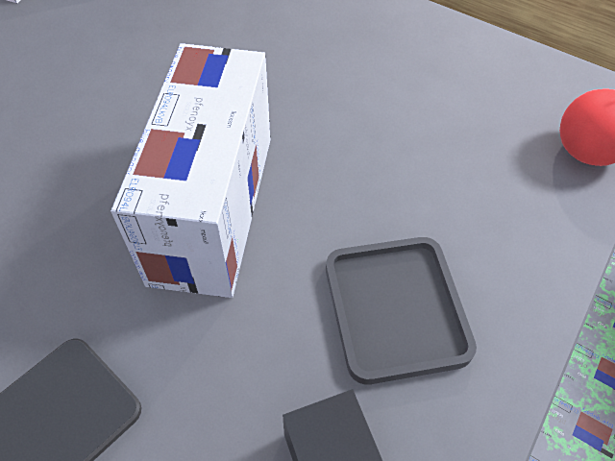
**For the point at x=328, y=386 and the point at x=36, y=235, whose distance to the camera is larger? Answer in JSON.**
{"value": "point at x=36, y=235"}

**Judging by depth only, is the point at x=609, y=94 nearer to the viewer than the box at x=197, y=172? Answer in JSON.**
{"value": false}

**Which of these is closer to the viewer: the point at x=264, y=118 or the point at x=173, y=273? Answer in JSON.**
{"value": "point at x=173, y=273"}

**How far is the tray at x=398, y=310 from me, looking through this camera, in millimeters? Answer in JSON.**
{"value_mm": 408}

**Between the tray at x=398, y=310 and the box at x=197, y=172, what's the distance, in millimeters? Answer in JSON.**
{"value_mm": 169}

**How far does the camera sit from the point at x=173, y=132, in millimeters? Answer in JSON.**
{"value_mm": 378}

